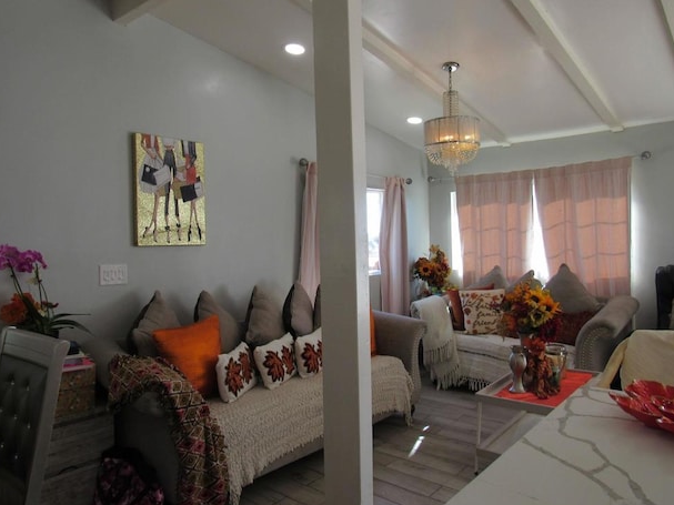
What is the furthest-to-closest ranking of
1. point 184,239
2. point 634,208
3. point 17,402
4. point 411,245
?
point 411,245, point 634,208, point 184,239, point 17,402

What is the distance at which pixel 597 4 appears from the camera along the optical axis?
2505 millimetres

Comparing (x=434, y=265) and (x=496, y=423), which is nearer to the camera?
(x=496, y=423)

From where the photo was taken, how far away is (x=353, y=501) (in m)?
1.50

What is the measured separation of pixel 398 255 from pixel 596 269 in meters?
1.85

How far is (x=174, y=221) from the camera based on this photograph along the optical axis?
305cm

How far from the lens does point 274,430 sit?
8.13 feet

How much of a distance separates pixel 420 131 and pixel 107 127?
122 inches

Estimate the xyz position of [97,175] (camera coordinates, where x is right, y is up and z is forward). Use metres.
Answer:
(-1.36, 0.43, 2.73)

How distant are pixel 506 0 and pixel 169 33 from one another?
2045mm

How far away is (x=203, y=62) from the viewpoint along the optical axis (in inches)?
128

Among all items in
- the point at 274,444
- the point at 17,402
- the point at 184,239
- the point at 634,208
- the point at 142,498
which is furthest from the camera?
the point at 634,208

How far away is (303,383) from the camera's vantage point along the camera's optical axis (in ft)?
9.29

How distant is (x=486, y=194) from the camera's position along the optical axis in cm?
507

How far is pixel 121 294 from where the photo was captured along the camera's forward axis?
283 cm

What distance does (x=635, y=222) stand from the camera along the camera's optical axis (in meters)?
4.31

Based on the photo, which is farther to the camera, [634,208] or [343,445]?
[634,208]

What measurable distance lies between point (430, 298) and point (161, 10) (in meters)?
2.93

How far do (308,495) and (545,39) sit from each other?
9.40 ft

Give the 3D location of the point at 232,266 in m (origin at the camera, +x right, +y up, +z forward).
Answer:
(-0.74, -0.10, 3.41)

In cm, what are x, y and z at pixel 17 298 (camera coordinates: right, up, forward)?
(-151, -22, 229)

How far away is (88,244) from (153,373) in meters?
1.02
